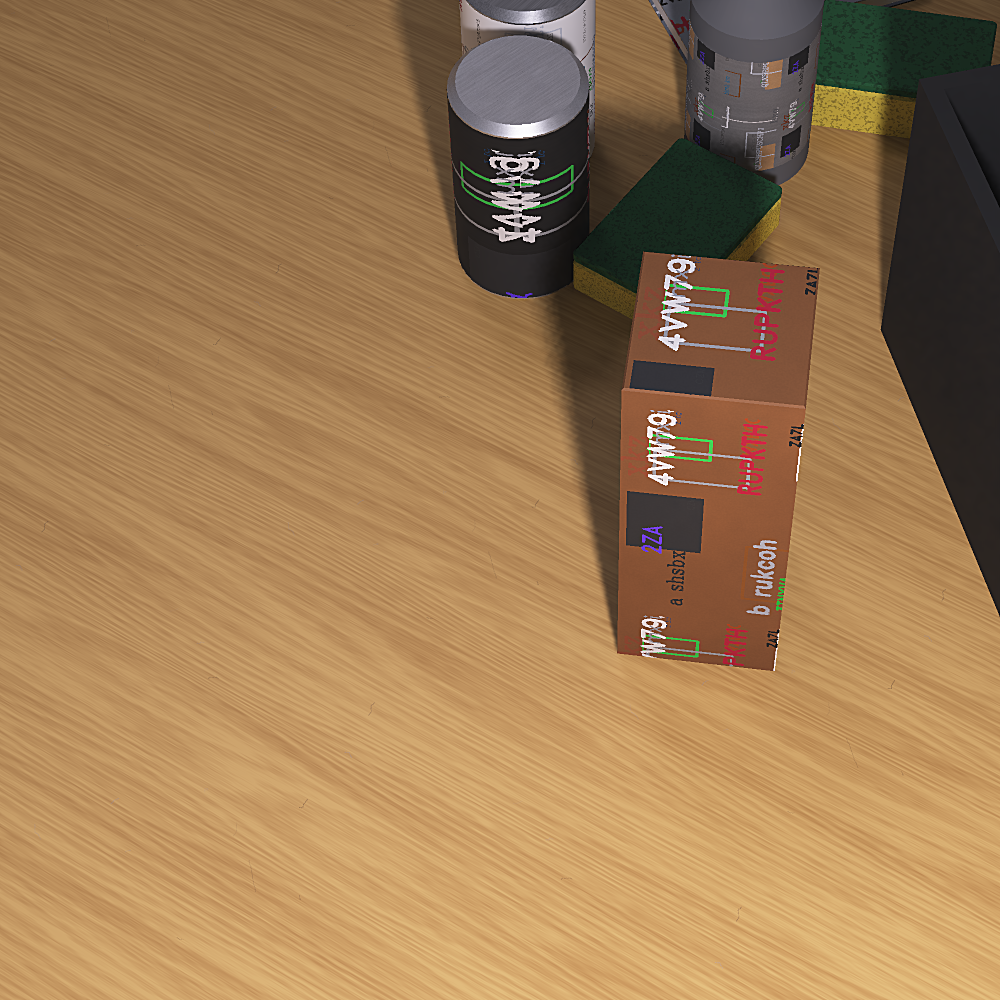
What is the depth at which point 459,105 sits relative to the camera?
1109mm

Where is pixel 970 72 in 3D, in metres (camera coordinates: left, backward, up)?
(-0.203, -1.043, 0.185)

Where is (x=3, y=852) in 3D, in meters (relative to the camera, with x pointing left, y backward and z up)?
(0.212, -1.029, -0.150)

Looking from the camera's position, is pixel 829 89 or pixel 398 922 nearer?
pixel 398 922

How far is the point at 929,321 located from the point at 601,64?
284mm

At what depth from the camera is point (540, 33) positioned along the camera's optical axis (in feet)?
3.767

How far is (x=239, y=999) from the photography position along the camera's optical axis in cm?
98.7

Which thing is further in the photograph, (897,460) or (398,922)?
(897,460)

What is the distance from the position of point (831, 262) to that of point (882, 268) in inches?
1.00

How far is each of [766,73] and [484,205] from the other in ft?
0.503

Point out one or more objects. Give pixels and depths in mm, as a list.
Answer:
- can (519, 164): 1114 mm

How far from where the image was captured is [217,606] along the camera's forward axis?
3.603 ft

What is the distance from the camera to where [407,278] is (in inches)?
47.57

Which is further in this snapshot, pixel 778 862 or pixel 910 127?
pixel 910 127

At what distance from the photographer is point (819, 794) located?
1.033 metres

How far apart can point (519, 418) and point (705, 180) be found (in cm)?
15.9

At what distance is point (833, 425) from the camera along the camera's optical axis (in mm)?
1147

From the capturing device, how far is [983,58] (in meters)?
1.234
